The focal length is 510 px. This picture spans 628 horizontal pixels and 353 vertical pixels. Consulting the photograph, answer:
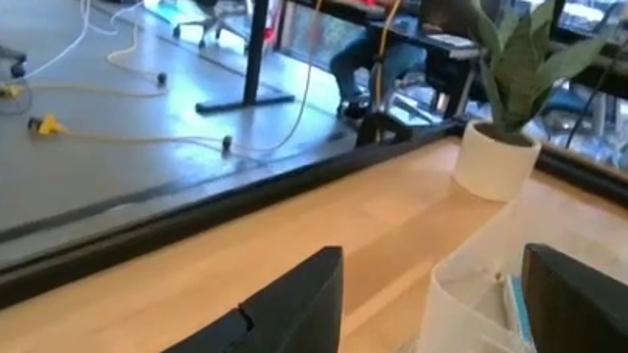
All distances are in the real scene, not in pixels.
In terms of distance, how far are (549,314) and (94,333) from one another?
1.020ft

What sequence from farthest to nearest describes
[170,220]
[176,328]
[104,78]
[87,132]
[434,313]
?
[104,78]
[87,132]
[170,220]
[176,328]
[434,313]

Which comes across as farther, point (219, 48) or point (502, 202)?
point (219, 48)

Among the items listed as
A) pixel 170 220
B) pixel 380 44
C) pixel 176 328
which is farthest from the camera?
pixel 380 44

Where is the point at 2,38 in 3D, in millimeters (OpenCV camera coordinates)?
(-2072, -929, 3620)

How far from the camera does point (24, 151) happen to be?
92.19 inches

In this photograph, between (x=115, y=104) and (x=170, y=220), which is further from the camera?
(x=115, y=104)

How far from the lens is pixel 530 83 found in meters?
0.572

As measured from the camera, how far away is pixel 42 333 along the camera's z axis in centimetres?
32.3

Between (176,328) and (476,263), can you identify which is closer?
(176,328)

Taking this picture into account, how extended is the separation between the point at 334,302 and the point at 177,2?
5305 mm

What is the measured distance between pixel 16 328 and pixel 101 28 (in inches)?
174.61

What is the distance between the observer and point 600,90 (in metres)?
0.968

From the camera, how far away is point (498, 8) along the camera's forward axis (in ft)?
7.398

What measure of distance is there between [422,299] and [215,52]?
4.092 metres

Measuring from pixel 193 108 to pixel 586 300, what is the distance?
3.169 meters

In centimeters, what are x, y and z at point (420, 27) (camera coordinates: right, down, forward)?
(50.1, -69.9, 231.3)

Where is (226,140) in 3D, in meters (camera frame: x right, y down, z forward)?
(-0.459, -0.192, 2.771)

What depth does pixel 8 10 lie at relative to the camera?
4212 millimetres

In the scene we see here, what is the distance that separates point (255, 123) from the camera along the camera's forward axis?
309.8cm

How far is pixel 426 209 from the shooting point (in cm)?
55.6

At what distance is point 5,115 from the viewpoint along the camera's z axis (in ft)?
8.583

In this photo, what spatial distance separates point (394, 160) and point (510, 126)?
0.514ft
